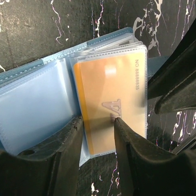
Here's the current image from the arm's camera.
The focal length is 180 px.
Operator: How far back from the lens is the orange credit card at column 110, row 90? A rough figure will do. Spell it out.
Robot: fourteen centimetres
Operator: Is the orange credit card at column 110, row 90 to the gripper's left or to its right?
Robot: right
